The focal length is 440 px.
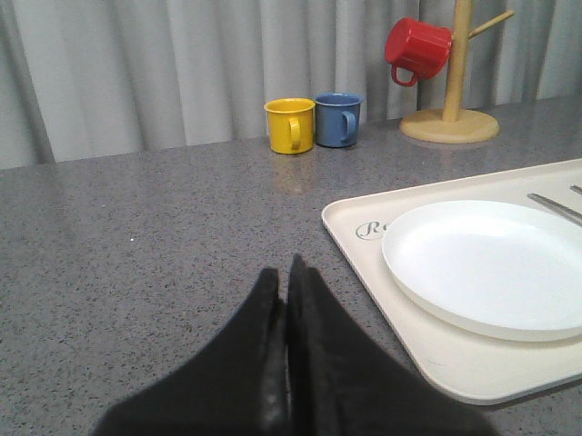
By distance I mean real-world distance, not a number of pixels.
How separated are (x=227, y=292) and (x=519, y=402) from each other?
225 millimetres

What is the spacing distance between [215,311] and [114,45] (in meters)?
0.459

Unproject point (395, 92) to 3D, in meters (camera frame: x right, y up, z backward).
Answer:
(0.180, 0.185, -0.781)

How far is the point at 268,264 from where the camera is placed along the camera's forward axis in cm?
41.4

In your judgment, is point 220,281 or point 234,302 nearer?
point 234,302

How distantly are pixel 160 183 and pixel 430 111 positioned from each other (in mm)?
474

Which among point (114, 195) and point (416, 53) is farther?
point (416, 53)

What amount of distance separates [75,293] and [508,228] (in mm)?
402

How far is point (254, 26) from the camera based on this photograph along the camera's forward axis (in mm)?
683

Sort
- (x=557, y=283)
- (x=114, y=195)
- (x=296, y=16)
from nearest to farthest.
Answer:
(x=557, y=283), (x=114, y=195), (x=296, y=16)

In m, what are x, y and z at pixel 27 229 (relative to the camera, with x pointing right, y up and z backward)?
(-0.295, -0.035, -0.503)

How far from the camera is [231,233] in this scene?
467 millimetres

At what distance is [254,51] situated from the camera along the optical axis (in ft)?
2.286

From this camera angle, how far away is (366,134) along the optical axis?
73.1cm

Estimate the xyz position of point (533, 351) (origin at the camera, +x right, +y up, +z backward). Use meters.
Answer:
(0.162, -0.103, -0.303)

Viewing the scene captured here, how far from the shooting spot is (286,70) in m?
0.710

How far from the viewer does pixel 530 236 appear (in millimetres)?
418

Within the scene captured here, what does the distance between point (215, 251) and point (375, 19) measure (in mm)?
493

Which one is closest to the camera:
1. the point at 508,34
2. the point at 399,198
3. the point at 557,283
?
the point at 557,283

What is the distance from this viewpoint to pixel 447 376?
28.9cm

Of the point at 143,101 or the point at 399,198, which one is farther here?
the point at 143,101

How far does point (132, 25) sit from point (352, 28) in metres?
0.330

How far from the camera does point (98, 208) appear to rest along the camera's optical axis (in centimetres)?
54.0
